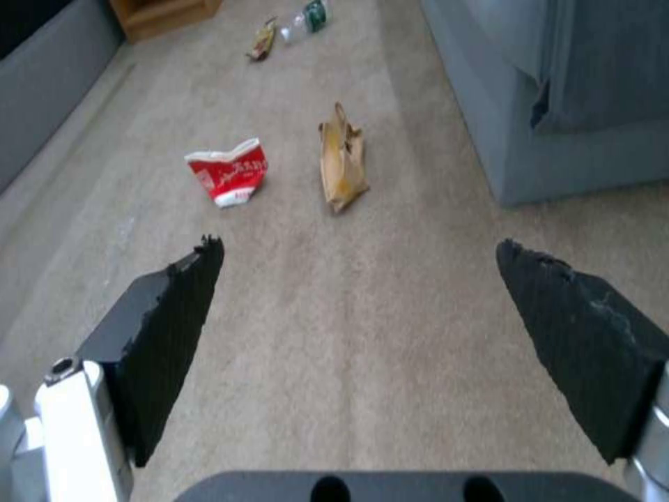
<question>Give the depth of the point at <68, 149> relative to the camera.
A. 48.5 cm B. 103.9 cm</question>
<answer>B.</answer>
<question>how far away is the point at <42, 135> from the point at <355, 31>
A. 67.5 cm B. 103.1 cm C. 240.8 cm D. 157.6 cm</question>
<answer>B.</answer>
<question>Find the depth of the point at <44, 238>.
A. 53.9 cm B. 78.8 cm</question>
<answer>B.</answer>
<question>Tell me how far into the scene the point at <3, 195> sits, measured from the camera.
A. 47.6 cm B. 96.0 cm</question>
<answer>B.</answer>
